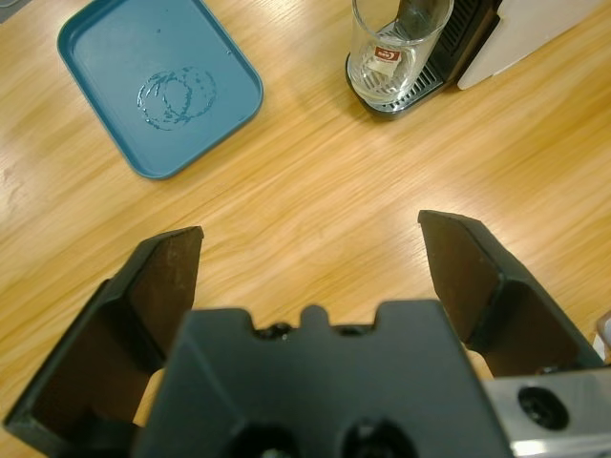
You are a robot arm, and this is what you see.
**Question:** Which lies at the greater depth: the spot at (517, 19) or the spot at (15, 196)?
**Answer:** The spot at (15, 196)

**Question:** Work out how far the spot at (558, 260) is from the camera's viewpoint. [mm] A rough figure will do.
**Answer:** 286 mm

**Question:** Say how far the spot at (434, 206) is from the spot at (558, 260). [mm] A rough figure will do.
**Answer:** 135 mm

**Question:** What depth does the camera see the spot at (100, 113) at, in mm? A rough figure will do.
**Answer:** 317 mm

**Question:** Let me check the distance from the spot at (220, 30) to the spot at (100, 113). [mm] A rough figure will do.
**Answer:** 163 mm

